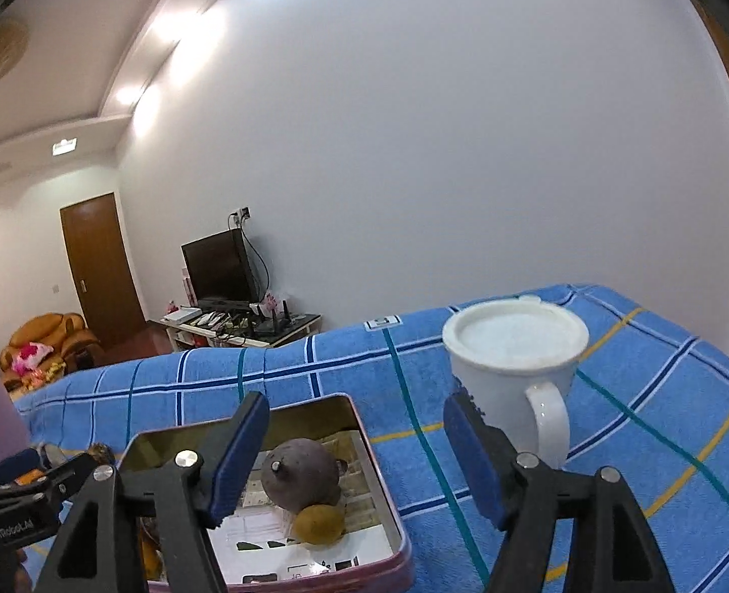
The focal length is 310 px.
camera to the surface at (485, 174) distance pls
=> 38.2 in.
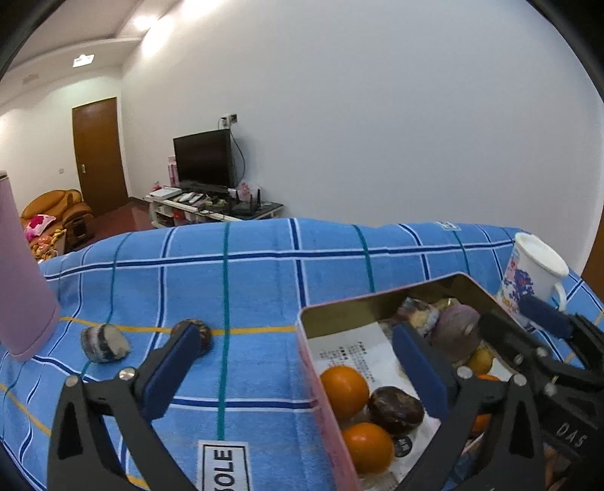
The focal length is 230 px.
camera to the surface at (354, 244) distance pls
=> 10.1 in.
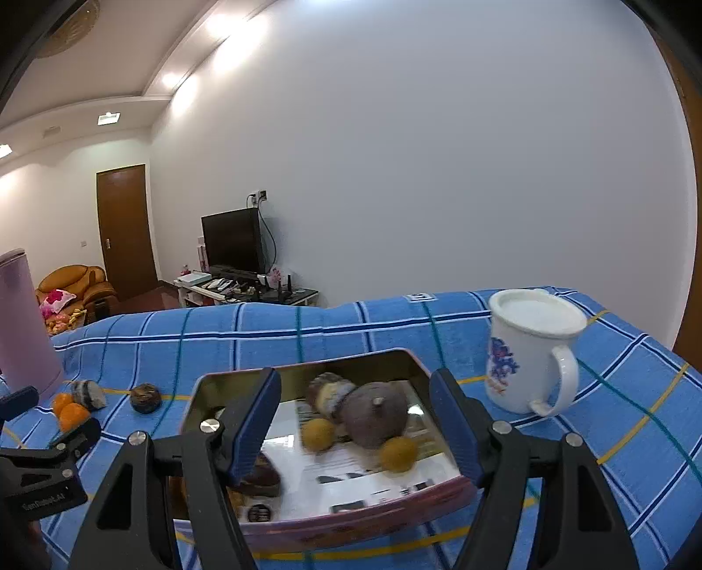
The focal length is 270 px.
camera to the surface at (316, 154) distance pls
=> 52.9 in.
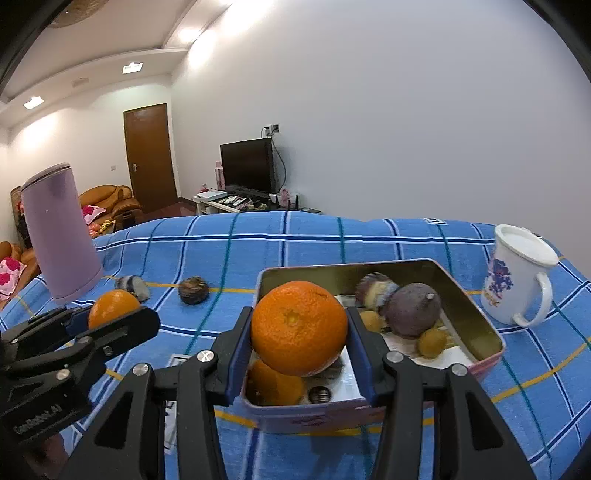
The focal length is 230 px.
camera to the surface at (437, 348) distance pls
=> 6.2 in.
